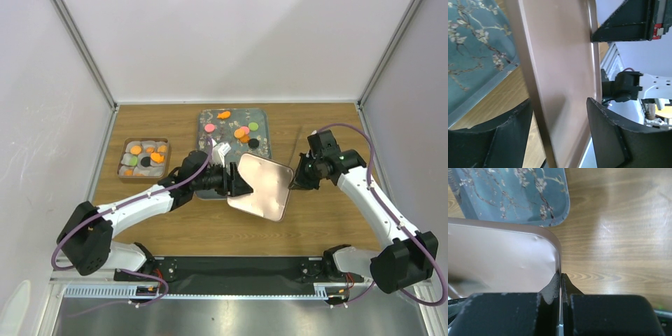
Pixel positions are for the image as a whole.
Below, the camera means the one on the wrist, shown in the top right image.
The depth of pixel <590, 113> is 0.132 m.
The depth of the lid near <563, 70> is 0.146 m.
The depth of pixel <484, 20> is 0.250 m.
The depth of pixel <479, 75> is 0.236 m.
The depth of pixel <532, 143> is 0.302 m.
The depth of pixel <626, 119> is 0.088 m.
